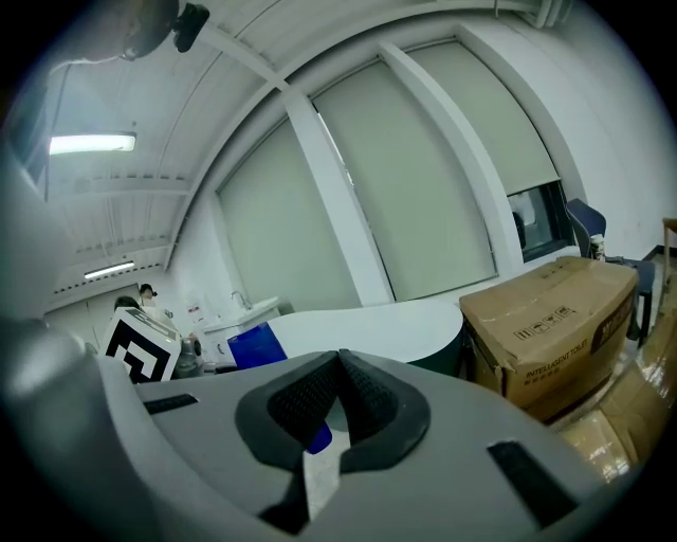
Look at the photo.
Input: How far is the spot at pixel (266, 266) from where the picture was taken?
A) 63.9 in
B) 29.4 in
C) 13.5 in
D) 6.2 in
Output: A
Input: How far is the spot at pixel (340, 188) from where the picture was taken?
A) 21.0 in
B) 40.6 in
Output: B
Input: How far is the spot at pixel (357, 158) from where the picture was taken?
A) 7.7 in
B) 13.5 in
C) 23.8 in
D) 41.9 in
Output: D
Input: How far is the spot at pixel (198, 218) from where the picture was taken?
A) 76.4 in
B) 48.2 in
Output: A
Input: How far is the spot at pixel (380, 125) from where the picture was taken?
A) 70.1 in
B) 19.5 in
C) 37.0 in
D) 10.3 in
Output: C
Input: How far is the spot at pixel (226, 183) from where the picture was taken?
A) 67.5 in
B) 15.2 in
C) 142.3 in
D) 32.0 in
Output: A
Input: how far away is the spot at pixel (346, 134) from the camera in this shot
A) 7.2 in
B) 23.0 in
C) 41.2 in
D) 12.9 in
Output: C
